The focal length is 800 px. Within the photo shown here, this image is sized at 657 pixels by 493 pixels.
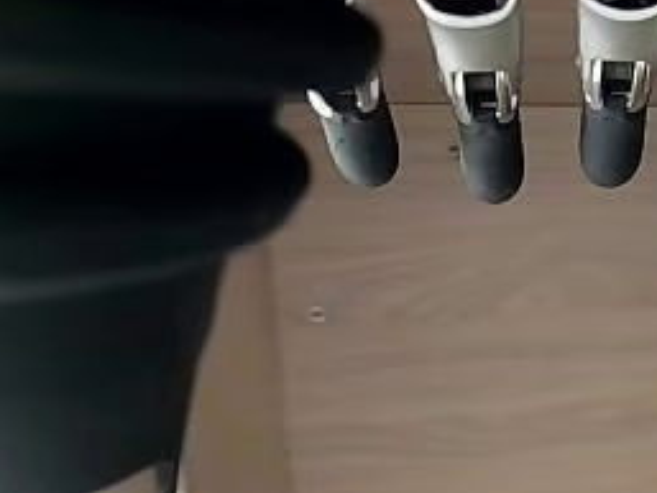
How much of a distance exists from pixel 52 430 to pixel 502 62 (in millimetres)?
119

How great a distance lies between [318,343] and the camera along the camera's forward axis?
540 millimetres

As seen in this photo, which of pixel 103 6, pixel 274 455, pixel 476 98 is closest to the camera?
pixel 103 6

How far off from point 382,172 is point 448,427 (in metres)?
0.40

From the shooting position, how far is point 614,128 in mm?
181

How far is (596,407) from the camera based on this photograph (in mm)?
550

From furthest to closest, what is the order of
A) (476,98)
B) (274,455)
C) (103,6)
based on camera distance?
(274,455) → (476,98) → (103,6)

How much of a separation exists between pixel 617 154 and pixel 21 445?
16.3cm

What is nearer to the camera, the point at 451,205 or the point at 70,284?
the point at 70,284

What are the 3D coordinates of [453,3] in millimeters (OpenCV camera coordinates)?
(19, -36, 126)

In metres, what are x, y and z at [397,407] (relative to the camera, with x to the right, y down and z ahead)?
(0.047, 0.111, 0.545)

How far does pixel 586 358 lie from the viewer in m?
0.55

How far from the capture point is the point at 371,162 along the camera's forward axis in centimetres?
17.5

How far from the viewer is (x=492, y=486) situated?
550 mm

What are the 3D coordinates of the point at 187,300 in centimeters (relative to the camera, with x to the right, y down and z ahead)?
(-1.0, 0.4, 6.4)

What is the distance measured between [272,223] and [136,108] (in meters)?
0.02

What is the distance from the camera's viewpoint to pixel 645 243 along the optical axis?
1.791ft

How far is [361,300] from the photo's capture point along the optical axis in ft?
1.77

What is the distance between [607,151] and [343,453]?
1.301ft

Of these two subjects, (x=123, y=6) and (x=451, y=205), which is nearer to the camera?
(x=123, y=6)

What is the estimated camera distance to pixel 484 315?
1.784 ft

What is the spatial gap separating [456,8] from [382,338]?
0.42 meters

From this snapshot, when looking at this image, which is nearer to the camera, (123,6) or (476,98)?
(123,6)
